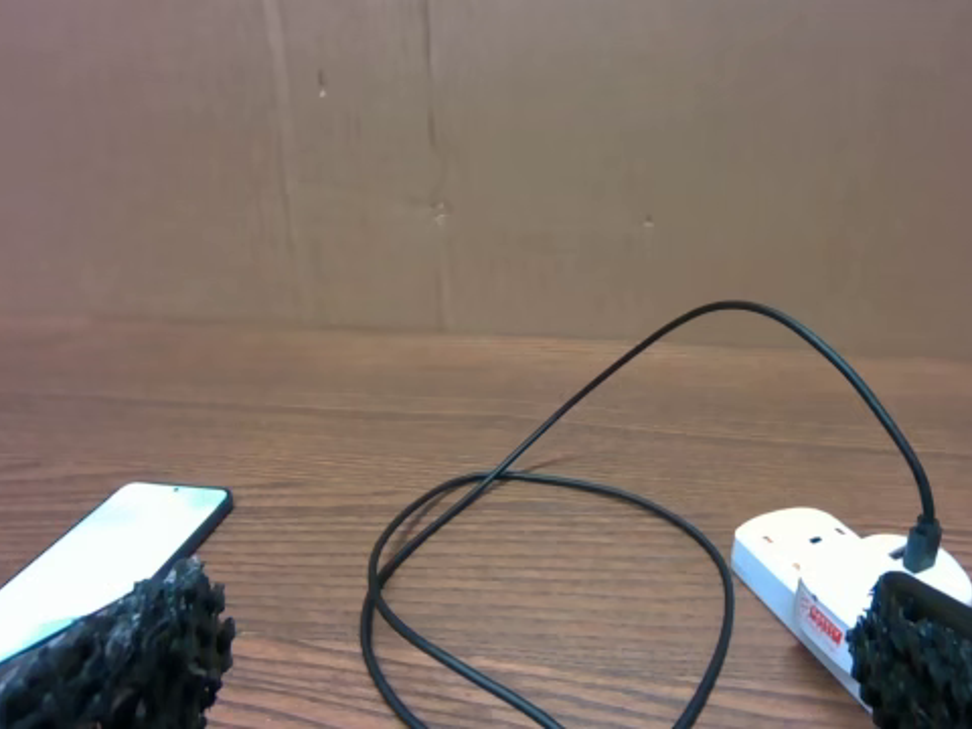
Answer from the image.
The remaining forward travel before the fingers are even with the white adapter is 0.16 m.
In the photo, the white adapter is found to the right of the gripper.
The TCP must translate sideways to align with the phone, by 0.23 m to the left.
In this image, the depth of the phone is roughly 0.38 m.
